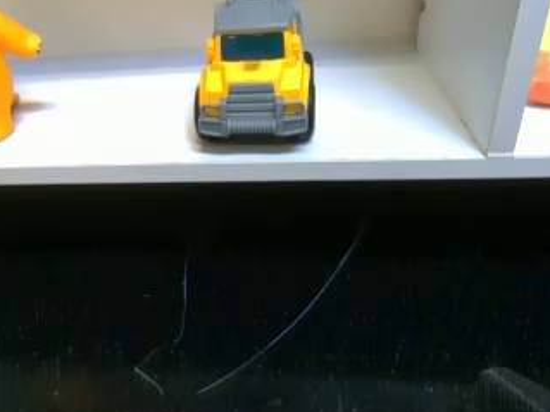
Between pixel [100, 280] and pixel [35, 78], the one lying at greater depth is pixel [35, 78].
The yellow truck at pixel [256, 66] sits twenty-nine centimetres from the camera.
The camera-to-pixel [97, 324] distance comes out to thirty-two centimetres.
